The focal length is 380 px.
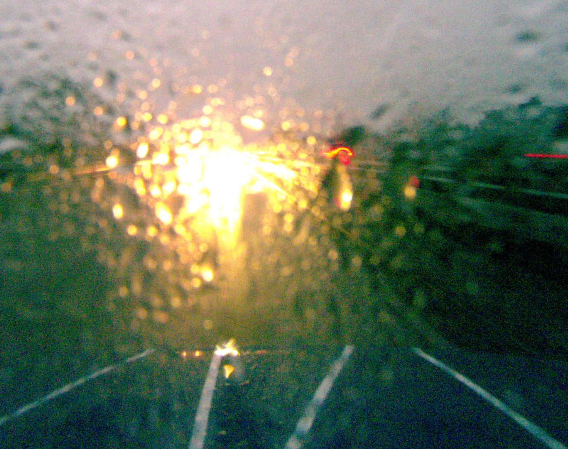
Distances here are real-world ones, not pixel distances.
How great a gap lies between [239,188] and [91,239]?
9.40m

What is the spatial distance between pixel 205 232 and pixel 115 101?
128ft

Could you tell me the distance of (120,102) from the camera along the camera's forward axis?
40.0m

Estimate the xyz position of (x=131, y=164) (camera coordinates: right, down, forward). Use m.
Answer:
(-14.61, -5.57, 34.50)

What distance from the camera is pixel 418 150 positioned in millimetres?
37854

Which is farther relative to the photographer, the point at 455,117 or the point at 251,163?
the point at 455,117

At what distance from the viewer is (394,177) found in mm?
10360

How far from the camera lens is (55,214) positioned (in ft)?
32.6

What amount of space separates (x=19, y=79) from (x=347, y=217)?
38.8 metres

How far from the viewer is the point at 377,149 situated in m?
47.0

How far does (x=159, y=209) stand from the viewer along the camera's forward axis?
1063 cm

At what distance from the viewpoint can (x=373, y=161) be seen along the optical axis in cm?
1098

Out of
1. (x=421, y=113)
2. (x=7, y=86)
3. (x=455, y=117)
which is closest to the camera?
(x=7, y=86)

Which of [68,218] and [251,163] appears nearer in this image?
[68,218]

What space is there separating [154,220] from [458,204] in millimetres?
6554

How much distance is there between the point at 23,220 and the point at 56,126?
35.9 m

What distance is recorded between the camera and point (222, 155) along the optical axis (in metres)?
34.9

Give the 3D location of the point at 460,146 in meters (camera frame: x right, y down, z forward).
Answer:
(13.16, -6.13, 31.49)

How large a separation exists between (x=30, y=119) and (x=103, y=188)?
28740 mm

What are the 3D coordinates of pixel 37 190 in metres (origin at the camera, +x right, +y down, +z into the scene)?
(-11.51, -1.44, 16.37)

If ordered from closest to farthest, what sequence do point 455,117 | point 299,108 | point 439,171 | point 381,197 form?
point 299,108 → point 439,171 → point 381,197 → point 455,117

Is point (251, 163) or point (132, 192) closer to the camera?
point (132, 192)

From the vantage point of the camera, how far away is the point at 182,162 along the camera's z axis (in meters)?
39.8
